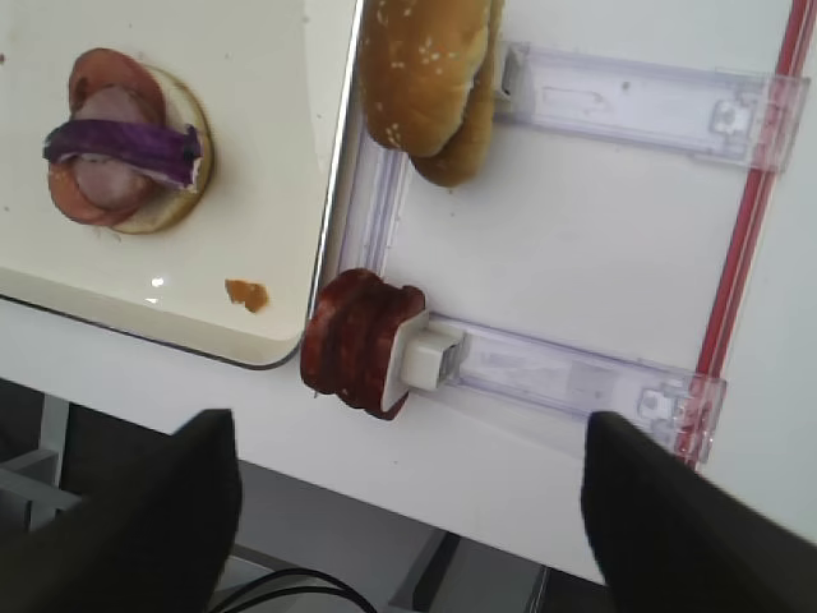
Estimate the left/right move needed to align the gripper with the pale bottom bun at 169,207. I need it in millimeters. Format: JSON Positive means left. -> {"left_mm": 126}
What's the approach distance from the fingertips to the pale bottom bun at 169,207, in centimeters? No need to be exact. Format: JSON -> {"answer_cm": 22}
